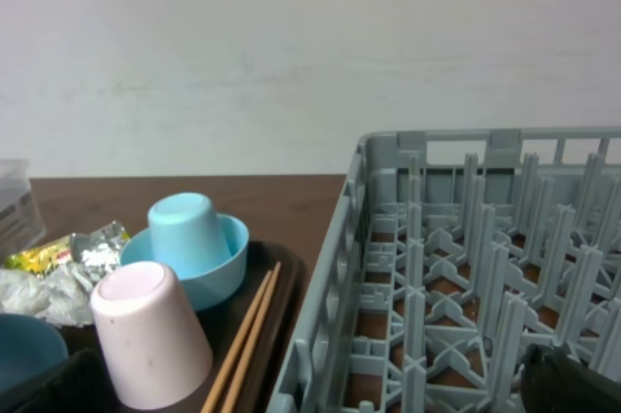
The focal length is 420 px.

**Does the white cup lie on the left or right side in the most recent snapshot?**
Left

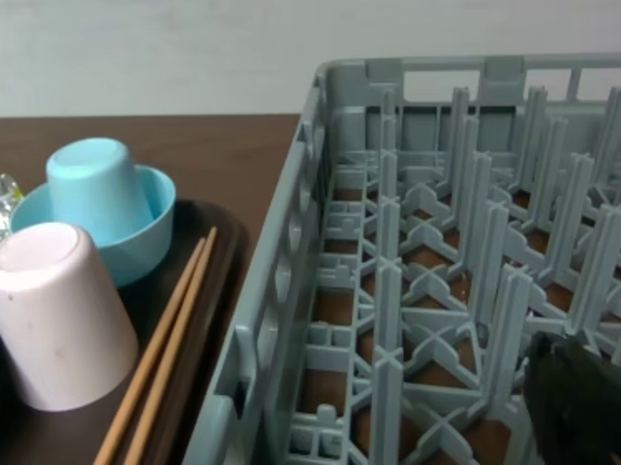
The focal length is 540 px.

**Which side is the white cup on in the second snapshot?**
Left

